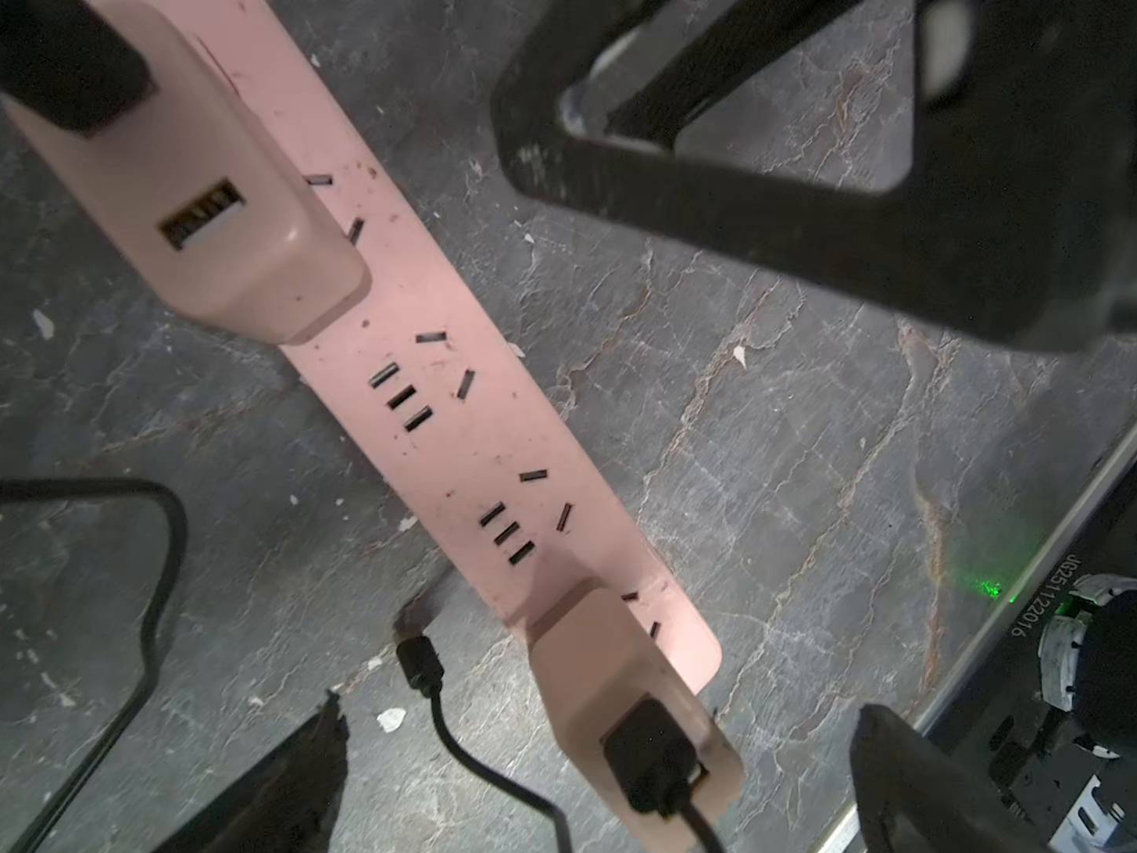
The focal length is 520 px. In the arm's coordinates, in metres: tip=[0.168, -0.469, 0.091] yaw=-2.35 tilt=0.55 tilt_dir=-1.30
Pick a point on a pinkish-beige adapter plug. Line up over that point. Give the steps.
Pinkish-beige adapter plug: at (182, 177)
Spot straight below the gripper: (599, 744)
Gap right in the picture ≈ -0.064 m
Gap up in the picture ≈ 0.089 m
Picture right, in the arm's axes = (cos(yaw), sin(yaw)) = (cos(-2.35), sin(-2.35)) = (-0.703, -0.711)
Picture up, in the arm's axes = (-sin(yaw), cos(yaw)) = (0.711, -0.703)
Move = gap right × picture right + gap up × picture up = -0.064 × (-0.703, -0.711) + 0.089 × (0.711, -0.703) = (0.108, -0.017) m
New position = tip + move = (0.168, -0.469) + (0.108, -0.017) = (0.276, -0.486) m
Length of the move = √(0.108² + (-0.017)²) = 0.109 m
Lined up already (within 0.02 m)? 0.109 ≥ 0.02, so no
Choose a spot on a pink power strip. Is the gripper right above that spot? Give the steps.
Pink power strip: at (416, 373)
Spot straight below the gripper: (599, 744)
Gap right in the picture ≈ -0.033 m
Gap up in the picture ≈ 0.067 m
Picture right, in the arm's axes = (cos(yaw), sin(yaw)) = (cos(-2.35), sin(-2.35)) = (-0.703, -0.711)
Picture up, in the arm's axes = (-sin(yaw), cos(yaw)) = (0.711, -0.703)
Move = gap right × picture right + gap up × picture up = -0.033 × (-0.703, -0.711) + 0.067 × (0.711, -0.703) = (0.071, -0.024) m
New position = tip + move = (0.168, -0.469) + (0.071, -0.024) = (0.239, -0.493) m
Length of the move = √(0.071² + (-0.024)²) = 0.075 m
Lined up (within 0.02 m)? 0.075 ≥ 0.02, so no
